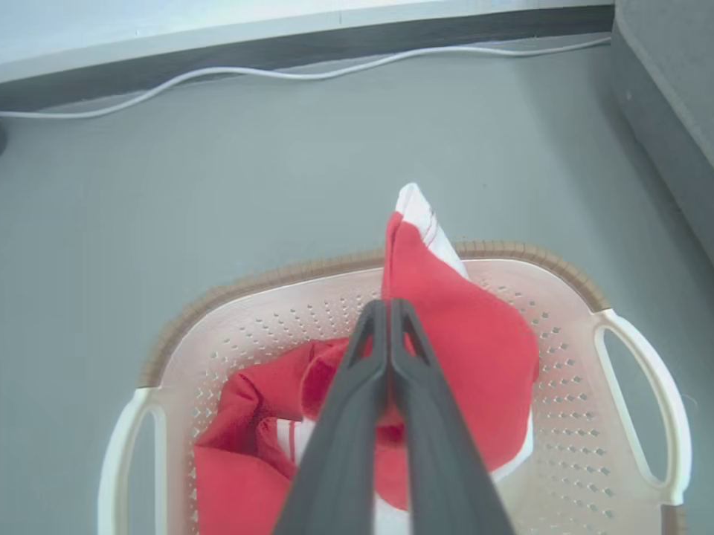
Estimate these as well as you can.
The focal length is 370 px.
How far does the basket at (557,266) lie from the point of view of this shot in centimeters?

22.3 centimetres

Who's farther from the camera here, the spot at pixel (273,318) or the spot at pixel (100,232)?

The spot at pixel (100,232)

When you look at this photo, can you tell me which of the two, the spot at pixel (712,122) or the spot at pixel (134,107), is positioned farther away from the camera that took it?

The spot at pixel (134,107)

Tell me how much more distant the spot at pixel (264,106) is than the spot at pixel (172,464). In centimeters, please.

25.0 centimetres

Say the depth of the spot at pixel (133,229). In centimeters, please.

42.0 centimetres

